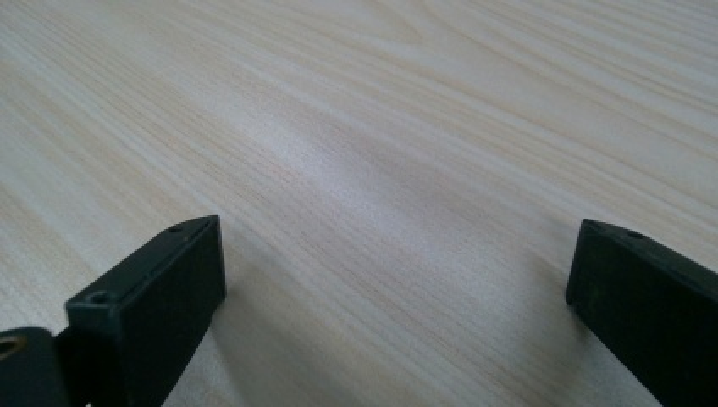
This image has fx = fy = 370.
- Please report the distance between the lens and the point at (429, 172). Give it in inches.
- 4.5 inches
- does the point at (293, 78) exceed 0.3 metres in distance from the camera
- nope
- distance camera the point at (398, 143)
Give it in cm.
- 12.0 centimetres
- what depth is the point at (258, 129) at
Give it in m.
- 0.123 metres
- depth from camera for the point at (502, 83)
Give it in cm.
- 13.2 centimetres
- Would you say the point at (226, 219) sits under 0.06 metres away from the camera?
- nope
